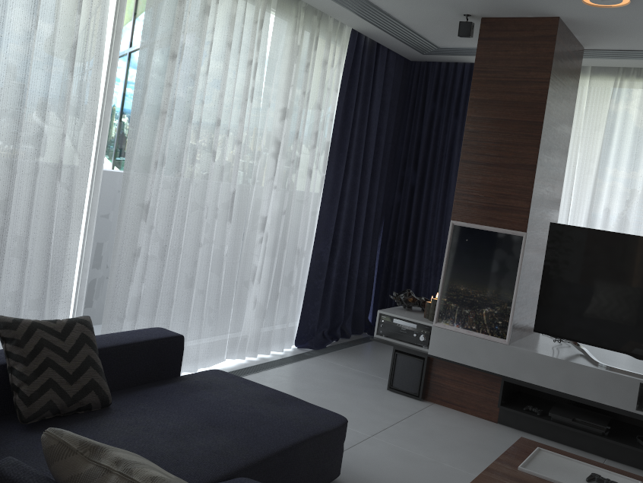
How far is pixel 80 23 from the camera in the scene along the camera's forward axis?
3227 millimetres

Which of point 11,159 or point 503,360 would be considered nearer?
point 11,159

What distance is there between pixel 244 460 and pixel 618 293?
8.67ft

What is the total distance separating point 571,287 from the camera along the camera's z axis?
13.8ft

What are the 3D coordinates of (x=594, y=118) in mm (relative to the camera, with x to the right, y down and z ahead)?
(2198, -992, 5391)

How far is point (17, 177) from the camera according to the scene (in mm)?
3127

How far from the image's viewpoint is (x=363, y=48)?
5.43 meters

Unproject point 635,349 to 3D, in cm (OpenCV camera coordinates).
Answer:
(183, 63, 403)

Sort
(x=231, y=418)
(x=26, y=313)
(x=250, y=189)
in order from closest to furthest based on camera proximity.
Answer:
(x=231, y=418)
(x=26, y=313)
(x=250, y=189)

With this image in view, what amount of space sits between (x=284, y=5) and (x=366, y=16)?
621 millimetres

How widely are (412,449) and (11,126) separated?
2573 millimetres

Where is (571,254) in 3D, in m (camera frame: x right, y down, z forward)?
(1.55, 0.08, 4.21)

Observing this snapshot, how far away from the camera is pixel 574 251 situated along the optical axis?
4.20 metres

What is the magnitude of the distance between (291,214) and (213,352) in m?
1.16

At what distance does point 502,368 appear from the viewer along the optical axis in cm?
423

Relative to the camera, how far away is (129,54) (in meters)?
3.71

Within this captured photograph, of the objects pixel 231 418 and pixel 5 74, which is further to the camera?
pixel 5 74

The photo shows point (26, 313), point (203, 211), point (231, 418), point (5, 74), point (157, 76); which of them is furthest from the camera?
point (203, 211)

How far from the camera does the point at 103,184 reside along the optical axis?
147 inches

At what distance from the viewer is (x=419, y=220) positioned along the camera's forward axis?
6.04m

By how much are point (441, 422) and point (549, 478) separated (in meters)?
1.55

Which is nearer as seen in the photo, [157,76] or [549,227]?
[157,76]

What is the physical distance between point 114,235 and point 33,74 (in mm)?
1091
